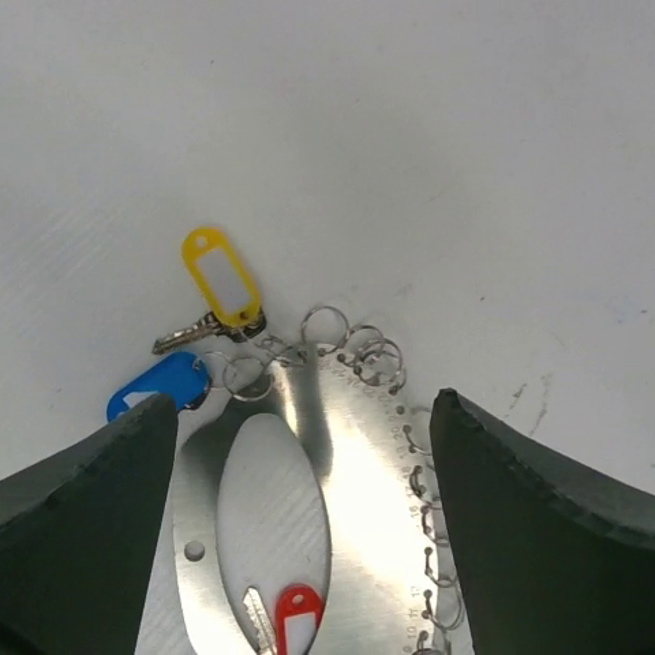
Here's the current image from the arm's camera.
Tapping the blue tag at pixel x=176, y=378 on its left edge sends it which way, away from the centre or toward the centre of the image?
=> toward the centre
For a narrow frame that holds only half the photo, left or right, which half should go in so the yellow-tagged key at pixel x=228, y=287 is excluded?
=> right
